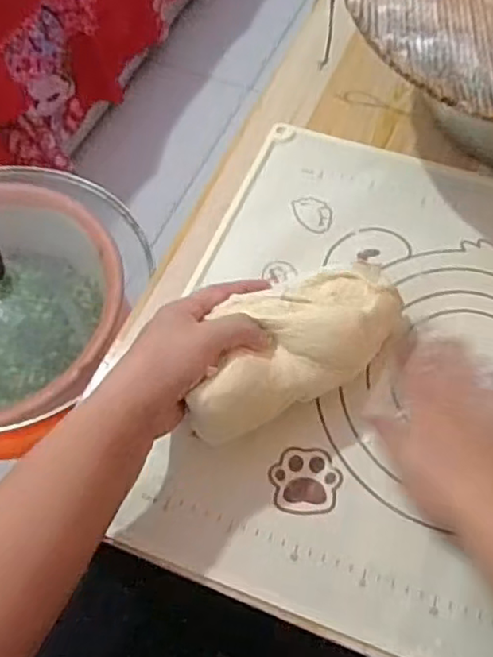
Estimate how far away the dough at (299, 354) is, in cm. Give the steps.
Opposite edges: (186, 401), (399, 294)
Actual span ≈ 16.7 cm
Span in the image = sqrt((399 - 186)^2 + (401 - 294)^2) = 238 px
Focal length ≈ 640 px
Distance = focal length * actual span / span in the image = 640 * 16.7 / 238 = 44.9 cm
